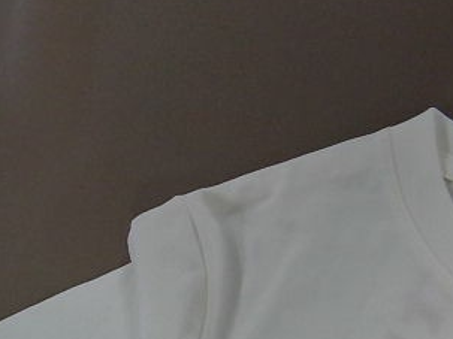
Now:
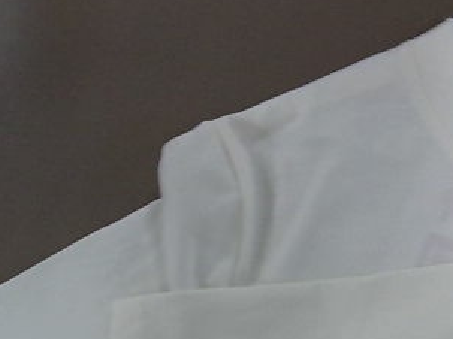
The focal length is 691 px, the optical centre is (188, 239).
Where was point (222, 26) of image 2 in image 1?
[209, 90]
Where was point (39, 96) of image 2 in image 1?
[31, 144]
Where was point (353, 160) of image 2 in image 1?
[321, 247]
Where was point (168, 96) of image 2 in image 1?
[151, 158]
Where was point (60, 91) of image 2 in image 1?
[51, 141]
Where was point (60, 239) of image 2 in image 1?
[39, 291]
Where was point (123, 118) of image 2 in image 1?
[107, 176]
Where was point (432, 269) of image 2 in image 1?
out of view
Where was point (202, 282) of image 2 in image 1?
out of view
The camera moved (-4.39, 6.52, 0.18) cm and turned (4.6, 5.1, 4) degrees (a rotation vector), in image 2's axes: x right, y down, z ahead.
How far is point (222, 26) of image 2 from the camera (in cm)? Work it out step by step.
Same point in image 1: (209, 90)
Lens distortion: small
Without the rotation = (209, 90) rotated by (-4.6, -5.1, -4) degrees = (139, 148)
Shift in y = 148 − 26 = 122 px
Pixels from centre = 148 − 239 = -91 px
Depth = (focal length × move down − pixels from centre × move ahead) / shift = (691 × 6.52 − (-91) × 0.18) / 122 = (4505.32 − (-16.38)) / 122 = 4521.7 / 122 = 37.1 cm
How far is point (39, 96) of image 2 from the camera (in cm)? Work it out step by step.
Same point in image 1: (31, 144)
Lens distortion: small
Without the rotation = (31, 144) rotated by (-4.6, -5.1, -4) degrees = (-38, 212)
Shift in y = 212 − 96 = 116 px
Pixels from centre = 212 − 239 = -27 px
Depth = (focal length × move down − pixels from centre × move ahead) / shift = (691 × 6.52 − (-27) × 0.18) / 116 = (4505.32 − (-4.86)) / 116 = 4510.18 / 116 = 38.9 cm
